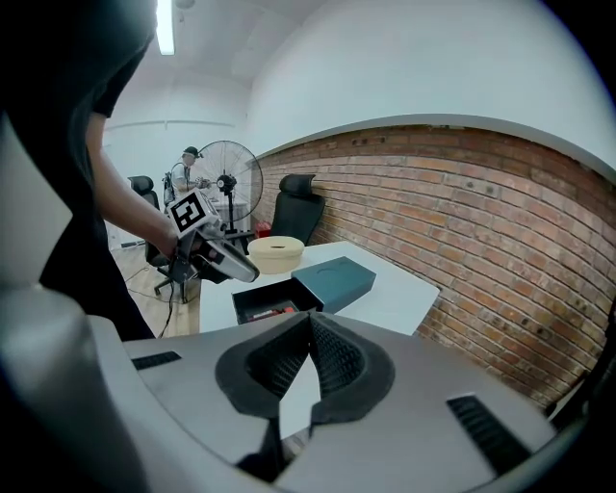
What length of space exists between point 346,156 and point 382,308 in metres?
0.91

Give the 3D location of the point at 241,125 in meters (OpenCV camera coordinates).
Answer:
(-1.315, -2.285, 2.225)

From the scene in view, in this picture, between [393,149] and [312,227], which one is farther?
[312,227]

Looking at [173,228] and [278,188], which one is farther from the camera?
[278,188]

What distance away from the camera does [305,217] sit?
1.06 metres

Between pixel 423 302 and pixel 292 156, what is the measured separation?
5.215 ft

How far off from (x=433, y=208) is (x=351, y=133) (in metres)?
0.68

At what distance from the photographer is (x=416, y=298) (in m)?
0.45

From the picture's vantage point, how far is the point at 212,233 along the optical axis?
0.779 ft

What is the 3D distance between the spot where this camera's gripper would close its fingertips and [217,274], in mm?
243

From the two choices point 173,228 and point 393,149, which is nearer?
point 173,228

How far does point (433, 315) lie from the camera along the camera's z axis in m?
0.56

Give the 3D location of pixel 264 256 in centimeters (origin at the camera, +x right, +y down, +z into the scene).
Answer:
(-15.9, 4.8, 50.6)

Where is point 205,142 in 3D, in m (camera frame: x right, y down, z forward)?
(-1.877, -1.823, 2.006)

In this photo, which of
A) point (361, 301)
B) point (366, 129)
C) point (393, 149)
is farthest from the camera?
point (366, 129)

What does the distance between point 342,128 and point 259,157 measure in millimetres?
1651

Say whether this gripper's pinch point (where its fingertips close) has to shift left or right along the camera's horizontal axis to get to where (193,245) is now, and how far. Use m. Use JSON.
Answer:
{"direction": "left", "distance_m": 0.181}

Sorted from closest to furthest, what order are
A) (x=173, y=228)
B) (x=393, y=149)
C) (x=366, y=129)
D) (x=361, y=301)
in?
(x=173, y=228), (x=361, y=301), (x=393, y=149), (x=366, y=129)

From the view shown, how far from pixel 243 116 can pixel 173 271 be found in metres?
3.37

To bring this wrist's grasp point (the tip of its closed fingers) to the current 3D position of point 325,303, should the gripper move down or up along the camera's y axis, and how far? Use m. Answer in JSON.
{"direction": "down", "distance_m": 0.090}

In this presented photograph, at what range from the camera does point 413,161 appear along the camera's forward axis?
0.56 meters

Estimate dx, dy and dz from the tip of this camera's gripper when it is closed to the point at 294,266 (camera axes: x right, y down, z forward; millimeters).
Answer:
(-52, 38, 465)

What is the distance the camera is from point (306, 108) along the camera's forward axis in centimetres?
89.1

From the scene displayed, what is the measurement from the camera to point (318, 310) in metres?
0.34

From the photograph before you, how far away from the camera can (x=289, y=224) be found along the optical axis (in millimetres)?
1175

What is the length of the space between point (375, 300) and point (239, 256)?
430mm

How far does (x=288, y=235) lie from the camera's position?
116.7cm
